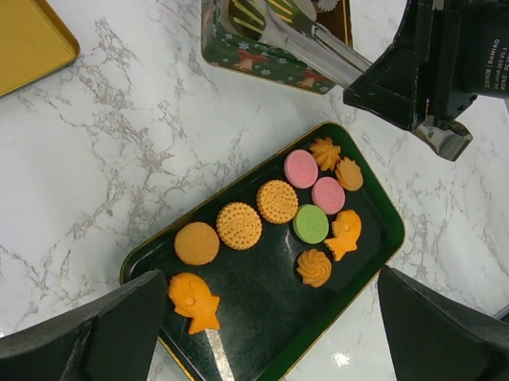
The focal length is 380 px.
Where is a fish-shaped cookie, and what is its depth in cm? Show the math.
Position in the image: (193, 300)
Endpoints: (184, 272), (207, 329)
Span in pixels = √((207 − 184)² + (329 − 272)²) = 61 px
Real span ≈ 5.7 cm
Depth = focal length × real span ÷ span in pixels = 380 × 5.7 ÷ 61 = 35.5 cm
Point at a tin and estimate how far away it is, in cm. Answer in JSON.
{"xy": [249, 57], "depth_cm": 39.6}
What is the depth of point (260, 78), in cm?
43.7
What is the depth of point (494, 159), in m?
0.644
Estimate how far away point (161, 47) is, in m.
0.386
